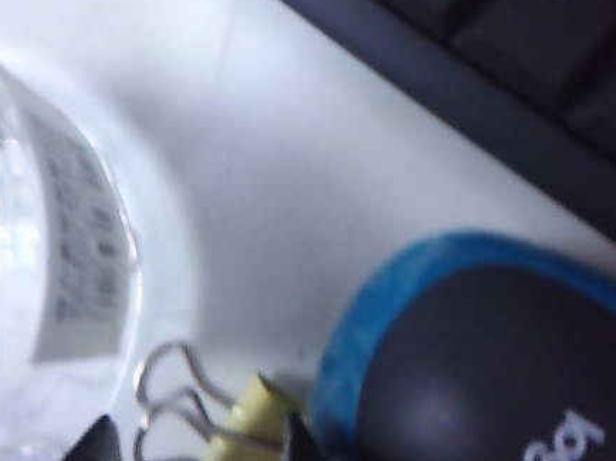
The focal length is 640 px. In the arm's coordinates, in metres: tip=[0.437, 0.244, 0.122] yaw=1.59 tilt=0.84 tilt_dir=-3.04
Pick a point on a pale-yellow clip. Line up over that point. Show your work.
Pale-yellow clip: at (236, 457)
Spot straight below the gripper: (235, 407)
Offset right in the image: about 0.001 m
Offset up in the image: about -0.008 m
Image right, in the arm's axes = (cos(yaw), sin(yaw)) = (cos(1.59), sin(1.59)) = (-0.019, 1.000)
Image up, in the arm's axes = (-sin(yaw), cos(yaw)) = (-1.000, -0.019)
Move = offset right * image right + offset up * image up = 0.001 * (-0.019, 1.000) + (-0.008) * (-1.000, -0.019) = (0.008, 0.001) m
Target = tip + move = (0.437, 0.244) + (0.008, 0.001) = (0.445, 0.245) m
Distance to move = sqrt(0.008^2 + 0.001^2) = 0.008 m
Lined up to begin with (within 0.02 m)? 0.008 < 0.02, so yes
